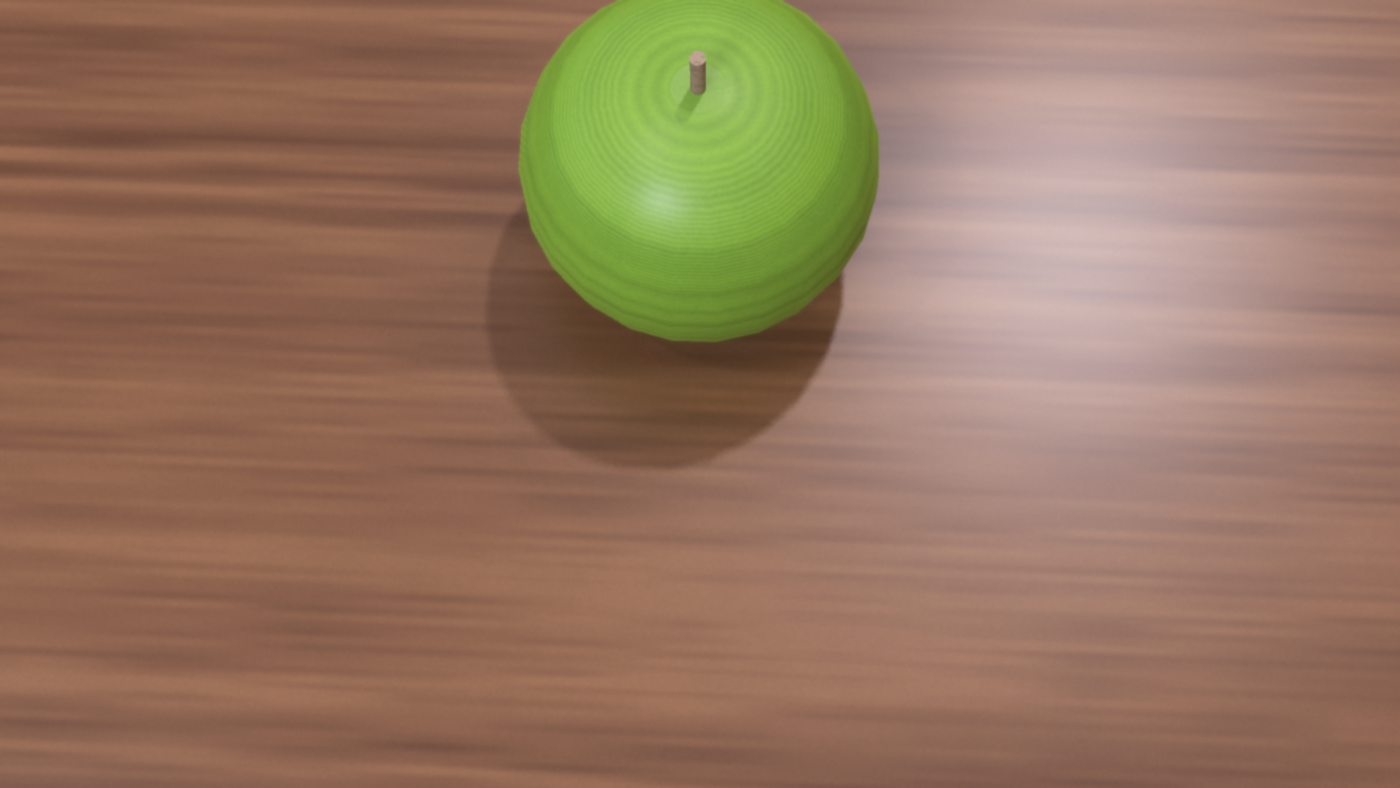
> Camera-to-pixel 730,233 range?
37.9 centimetres
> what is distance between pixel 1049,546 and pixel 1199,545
2.6 centimetres
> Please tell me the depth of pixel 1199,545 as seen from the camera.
41.1 centimetres
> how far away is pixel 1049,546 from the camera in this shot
41.1 centimetres
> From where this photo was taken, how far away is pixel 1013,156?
43.5 centimetres
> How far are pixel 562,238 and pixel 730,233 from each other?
2.9 centimetres
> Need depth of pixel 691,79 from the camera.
37.4 centimetres
